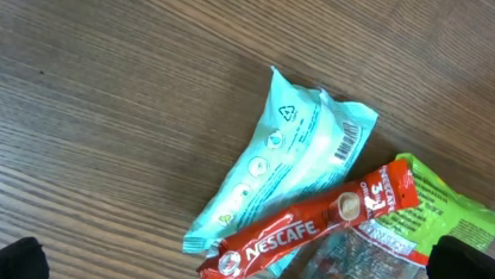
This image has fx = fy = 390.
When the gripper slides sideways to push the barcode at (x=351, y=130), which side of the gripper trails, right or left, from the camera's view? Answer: left
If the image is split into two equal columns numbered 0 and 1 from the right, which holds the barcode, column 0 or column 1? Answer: column 0
